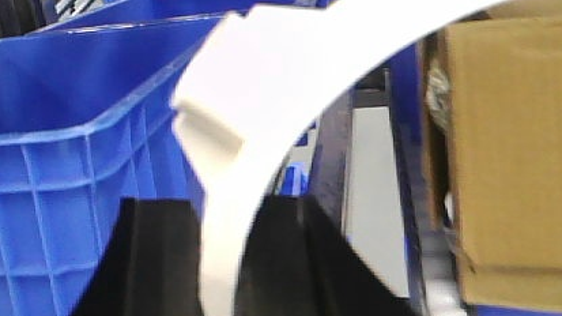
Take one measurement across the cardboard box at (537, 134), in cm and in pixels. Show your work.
Actual span ≈ 18.8 cm
Edges: (537, 18), (537, 307)
Span in pixels = 307 - 18 = 289 px
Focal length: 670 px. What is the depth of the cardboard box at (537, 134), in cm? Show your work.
Depth = focal length · actual span / span in pixels = 670 · 18.8 / 289 = 43.6 cm
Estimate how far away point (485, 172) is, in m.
0.418
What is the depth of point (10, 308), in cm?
39.1
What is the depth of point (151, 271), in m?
0.095
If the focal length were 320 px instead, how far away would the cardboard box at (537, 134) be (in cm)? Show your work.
Depth = focal length · actual span / span in pixels = 320 · 18.8 / 289 = 20.8 cm
